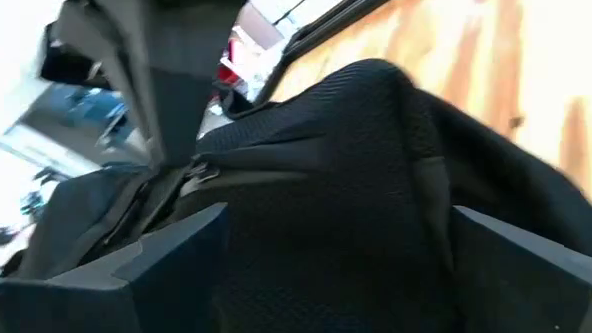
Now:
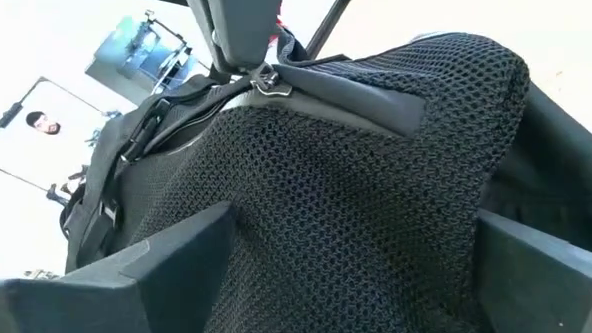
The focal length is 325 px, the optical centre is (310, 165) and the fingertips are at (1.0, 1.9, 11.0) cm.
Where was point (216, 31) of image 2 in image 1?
[152, 139]
